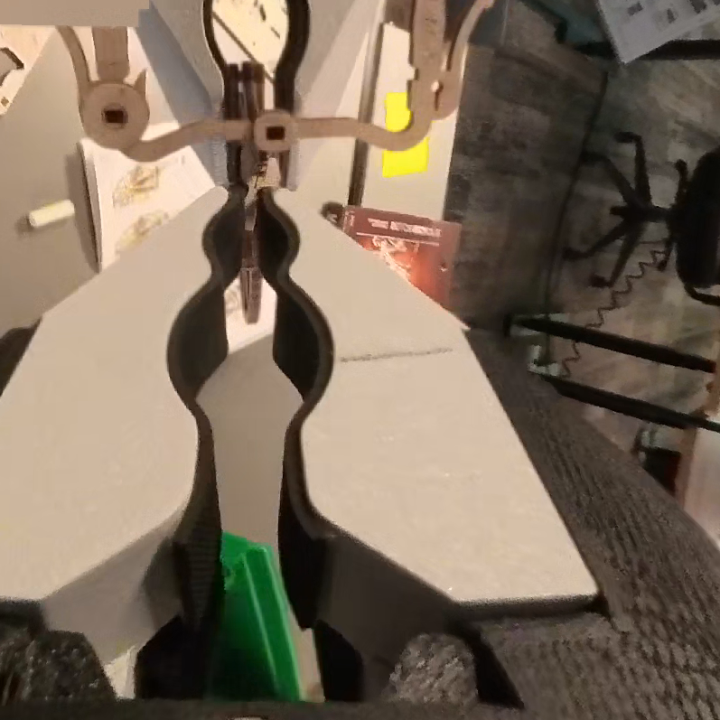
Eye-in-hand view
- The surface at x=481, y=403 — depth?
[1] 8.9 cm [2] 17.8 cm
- 1
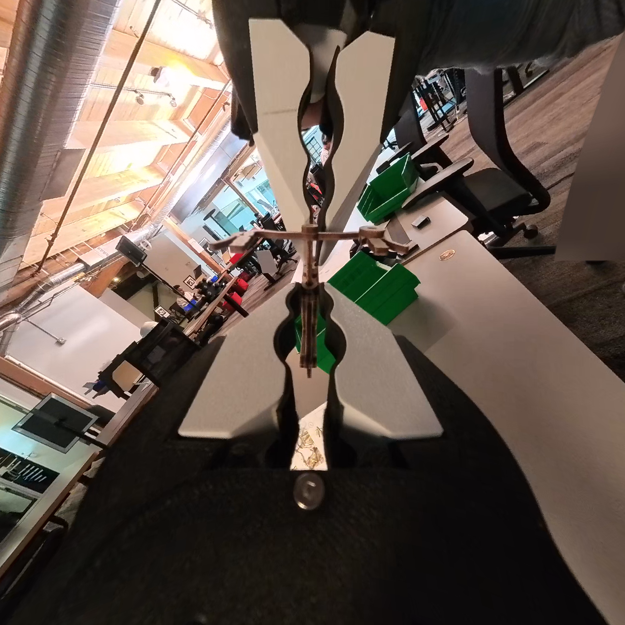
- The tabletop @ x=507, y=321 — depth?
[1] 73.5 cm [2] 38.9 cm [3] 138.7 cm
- 2
